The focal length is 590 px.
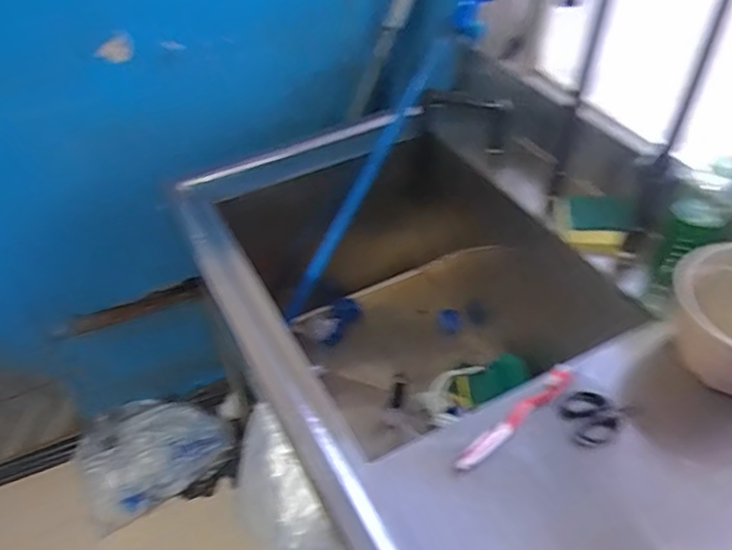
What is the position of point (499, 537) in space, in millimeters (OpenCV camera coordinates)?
(134, 263, 588)

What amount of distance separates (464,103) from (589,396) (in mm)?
637

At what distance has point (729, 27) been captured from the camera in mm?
633

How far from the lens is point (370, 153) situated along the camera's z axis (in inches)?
41.91

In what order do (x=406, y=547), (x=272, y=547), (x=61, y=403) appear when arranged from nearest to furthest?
1. (x=406, y=547)
2. (x=272, y=547)
3. (x=61, y=403)

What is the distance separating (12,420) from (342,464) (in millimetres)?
1694

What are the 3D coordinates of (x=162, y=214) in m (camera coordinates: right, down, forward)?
(-0.511, -0.152, 1.458)

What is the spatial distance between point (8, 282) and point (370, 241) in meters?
1.07

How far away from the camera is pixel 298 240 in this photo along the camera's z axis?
1125mm

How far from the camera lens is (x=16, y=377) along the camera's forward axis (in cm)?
184.6

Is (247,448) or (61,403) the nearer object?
(247,448)

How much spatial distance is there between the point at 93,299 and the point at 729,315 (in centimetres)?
148.8

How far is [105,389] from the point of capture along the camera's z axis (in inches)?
72.21

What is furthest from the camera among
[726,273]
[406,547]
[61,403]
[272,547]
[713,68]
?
[61,403]

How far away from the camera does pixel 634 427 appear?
25.89 inches

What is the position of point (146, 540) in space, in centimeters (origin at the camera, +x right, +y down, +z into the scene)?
(-54.5, 66.0, 141.5)

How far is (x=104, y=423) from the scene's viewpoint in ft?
5.39

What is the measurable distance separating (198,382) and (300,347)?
26.45 inches

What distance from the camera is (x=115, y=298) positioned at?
1612 mm

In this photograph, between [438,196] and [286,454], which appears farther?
[438,196]

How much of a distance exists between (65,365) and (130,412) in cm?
31.2

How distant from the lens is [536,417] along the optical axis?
675 millimetres
